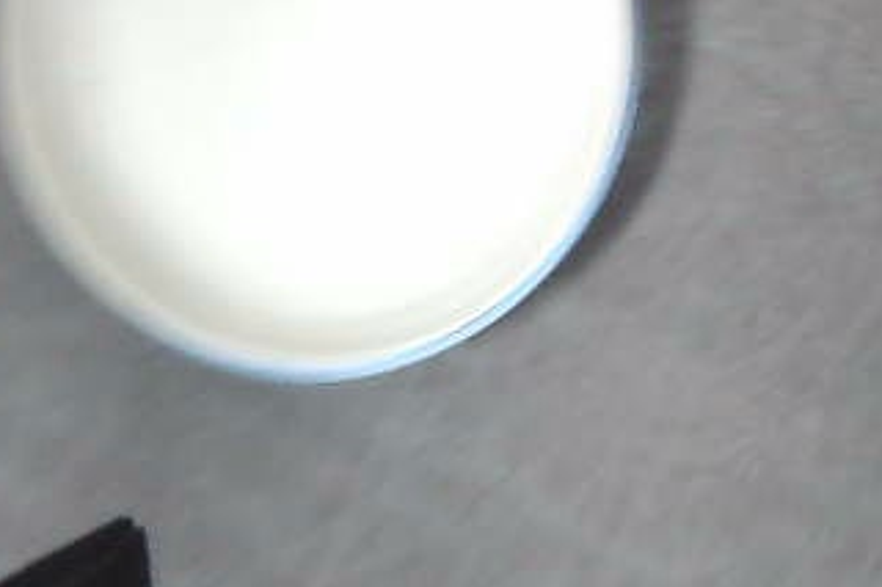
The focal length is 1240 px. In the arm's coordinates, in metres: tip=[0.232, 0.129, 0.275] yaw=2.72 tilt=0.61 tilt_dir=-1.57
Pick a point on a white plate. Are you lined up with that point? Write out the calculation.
White plate: pixel (315, 48)
Spot straight below the gripper: (834, 510)
Offset right in the image ≈ -0.162 m
Offset up in the image ≈ 0.146 m
Image right, in the arm's axes = (cos(yaw), sin(yaw)) = (cos(2.72), sin(2.72)) = (-0.912, 0.409)
Image up, in the arm's axes = (-sin(yaw), cos(yaw)) = (-0.409, -0.912)
Move = offset right * image right + offset up * image up = -0.162 * (-0.912, 0.409) + 0.146 * (-0.409, -0.912) = (0.088, -0.199) m
New position = tip + move = (0.232, 0.129) + (0.088, -0.199) = (0.320, -0.070) m
Length of the move = sqrt(0.088^2 + (-0.199)^2) = 0.218 m
Lined up (within 0.02 m)? 0.218 >= 0.02, so no
